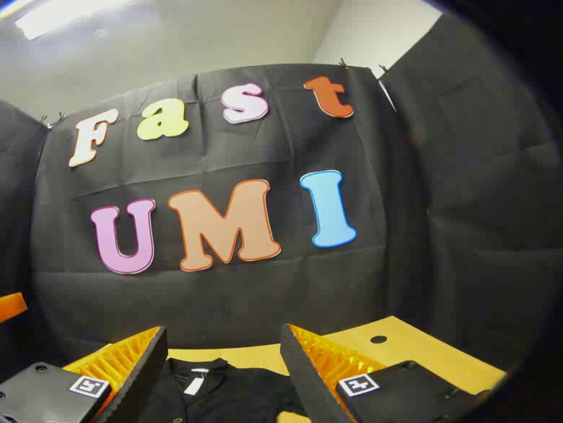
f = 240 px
Between the surface at 242,368 and the surface at 294,211, the one that comes first in depth is the surface at 242,368.
The surface at 330,143 appears at a camera distance of 902 mm.
From the look of it, the surface at 243,359 is 597 mm from the camera.
The range from the camera to the surface at 265,400 is 366 mm.
Measured from the camera, the surface at 325,235 is 813 mm away.
